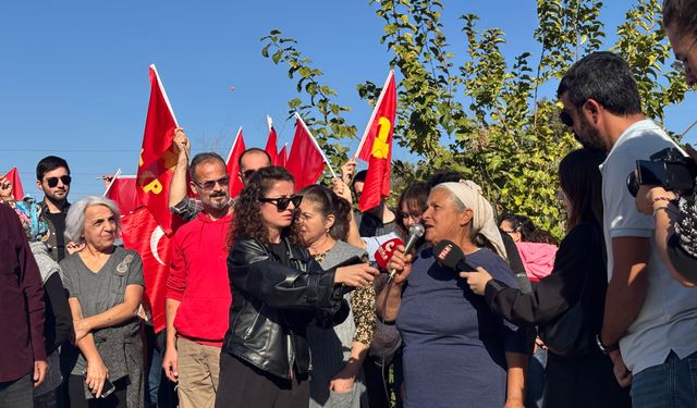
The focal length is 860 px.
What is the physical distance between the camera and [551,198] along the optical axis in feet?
27.8

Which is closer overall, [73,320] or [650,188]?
[650,188]

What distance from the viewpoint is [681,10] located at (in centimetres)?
234

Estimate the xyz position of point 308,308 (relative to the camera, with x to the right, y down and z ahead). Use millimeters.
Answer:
(-202, 532, 4363)

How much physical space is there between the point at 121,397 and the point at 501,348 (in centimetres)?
339

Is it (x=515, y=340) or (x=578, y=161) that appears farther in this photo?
(x=515, y=340)

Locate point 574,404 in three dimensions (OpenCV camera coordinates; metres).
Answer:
(0.93, 0.82, 3.53)

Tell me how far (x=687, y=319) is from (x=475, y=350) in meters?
1.70

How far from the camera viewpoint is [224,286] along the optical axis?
586cm

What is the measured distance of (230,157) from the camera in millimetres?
9984

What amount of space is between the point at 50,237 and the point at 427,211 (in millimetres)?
4264

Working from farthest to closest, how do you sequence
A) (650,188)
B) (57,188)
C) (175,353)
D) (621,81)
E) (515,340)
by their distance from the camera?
(57,188) → (175,353) → (515,340) → (621,81) → (650,188)

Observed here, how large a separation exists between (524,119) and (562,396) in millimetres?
5779

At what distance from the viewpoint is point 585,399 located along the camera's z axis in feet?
11.5

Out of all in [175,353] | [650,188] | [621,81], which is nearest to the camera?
[650,188]

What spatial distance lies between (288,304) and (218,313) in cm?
159

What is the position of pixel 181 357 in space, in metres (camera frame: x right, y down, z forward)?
(-1.15, 1.06, 5.92)

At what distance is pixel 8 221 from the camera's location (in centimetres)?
540

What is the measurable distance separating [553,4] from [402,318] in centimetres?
584

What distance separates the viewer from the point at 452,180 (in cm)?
547

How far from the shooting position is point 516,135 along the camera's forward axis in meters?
8.87

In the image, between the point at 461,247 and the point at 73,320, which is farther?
the point at 73,320

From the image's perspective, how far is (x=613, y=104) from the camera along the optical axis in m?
3.20
